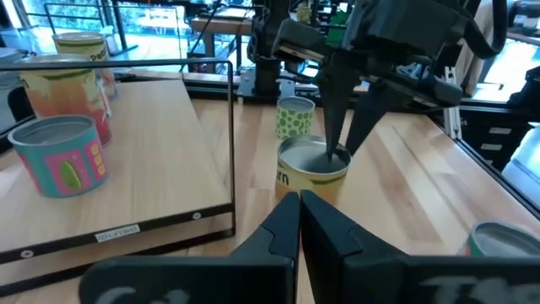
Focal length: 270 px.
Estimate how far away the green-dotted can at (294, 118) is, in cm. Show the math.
True size ~ 5.6 cm
Endpoints: (277, 117), (311, 119)
Apparent size = sqrt((311 - 277)**2 + (119 - 117)**2) = 34 px
Distance = focal length * true size / apparent size = 270 * 5.6 / 34 = 44.5 cm
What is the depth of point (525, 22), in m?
2.932
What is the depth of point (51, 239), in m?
0.217
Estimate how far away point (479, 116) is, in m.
0.593
